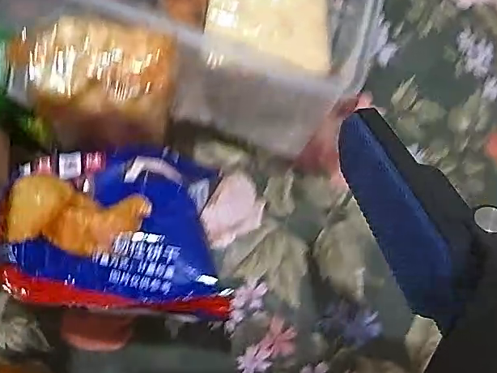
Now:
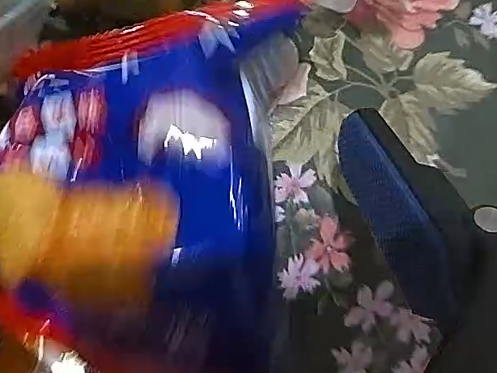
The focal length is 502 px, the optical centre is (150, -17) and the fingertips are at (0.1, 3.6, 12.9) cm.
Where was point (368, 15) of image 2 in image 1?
[313, 159]
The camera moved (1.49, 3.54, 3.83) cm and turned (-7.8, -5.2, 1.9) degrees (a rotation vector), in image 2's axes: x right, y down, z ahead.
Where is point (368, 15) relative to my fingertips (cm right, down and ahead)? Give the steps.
Match in image 1: (313, 159)
Lens distortion: too large to triangulate
Depth ≈ 16.5 cm
Right of the camera ≈ 7.7 cm
Down from the camera ≈ 1.1 cm
From the fingertips = (right, down, depth) - fingertips = (7.7, 1.1, 16.5) - (0.1, 3.6, 12.9) = (7.6, -2.5, 3.6) cm
Is that point where the fingertips would close? no
